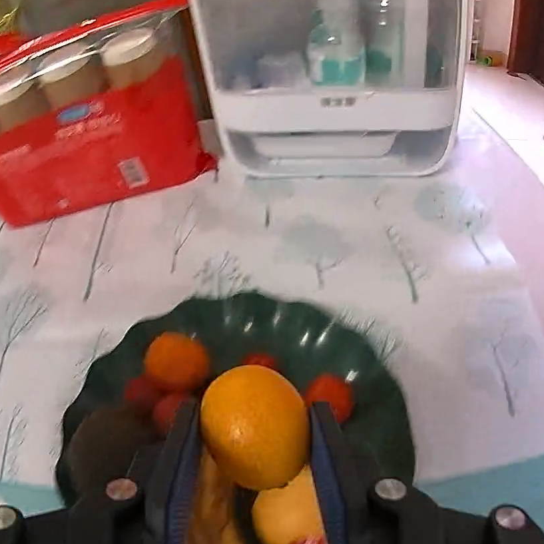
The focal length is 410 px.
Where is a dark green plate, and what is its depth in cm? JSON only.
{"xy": [309, 345], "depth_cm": 28.9}
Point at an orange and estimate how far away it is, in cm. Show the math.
Location: (176, 359)
Endpoints: (144, 362), (210, 362)
Apparent size = 210 - 144 = 66 px
True size ≈ 4.7 cm
Distance from the camera = focal length · true size / apparent size = 410 · 4.7 / 66 = 29.2 cm
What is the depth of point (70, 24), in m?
0.444
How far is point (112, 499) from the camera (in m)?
0.074
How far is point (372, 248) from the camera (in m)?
0.359
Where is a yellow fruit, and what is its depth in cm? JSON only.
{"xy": [254, 417], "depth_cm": 10.7}
